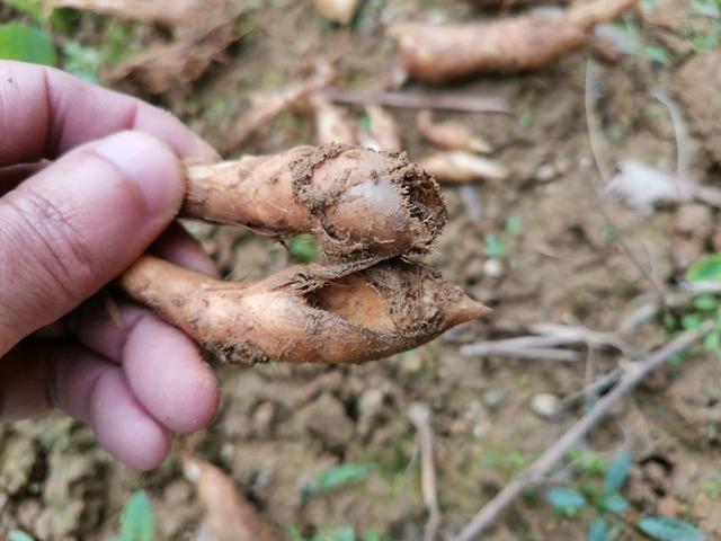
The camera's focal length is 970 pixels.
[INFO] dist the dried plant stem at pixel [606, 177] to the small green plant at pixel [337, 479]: 11.5 centimeters
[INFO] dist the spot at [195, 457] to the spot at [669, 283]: 13.3 centimeters
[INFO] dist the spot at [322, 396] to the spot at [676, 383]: 9.1 centimeters
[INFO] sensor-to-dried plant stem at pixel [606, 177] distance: 27.8 centimeters
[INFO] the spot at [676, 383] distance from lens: 24.7 centimeters
